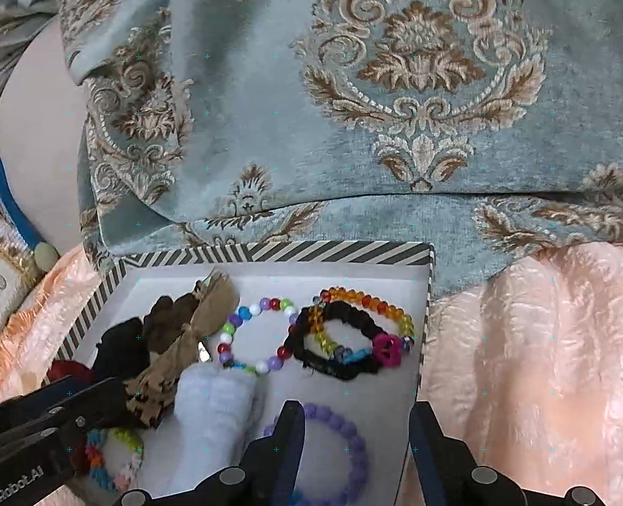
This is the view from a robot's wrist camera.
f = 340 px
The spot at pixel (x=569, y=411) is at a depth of 0.13 m.
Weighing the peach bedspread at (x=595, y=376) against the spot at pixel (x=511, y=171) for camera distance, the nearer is the peach bedspread at (x=595, y=376).
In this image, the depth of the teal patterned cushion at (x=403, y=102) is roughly 0.26 m.
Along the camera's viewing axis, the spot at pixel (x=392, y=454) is 0.15 m out.
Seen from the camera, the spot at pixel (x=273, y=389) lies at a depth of 0.20 m.
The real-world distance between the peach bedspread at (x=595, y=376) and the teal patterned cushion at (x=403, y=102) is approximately 0.25 m.
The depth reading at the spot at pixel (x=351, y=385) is 0.19 m.
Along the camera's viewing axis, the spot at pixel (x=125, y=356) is 0.23 m out.
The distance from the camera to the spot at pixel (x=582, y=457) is 0.11 m.
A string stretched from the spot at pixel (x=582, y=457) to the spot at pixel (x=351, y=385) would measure 0.14 m.
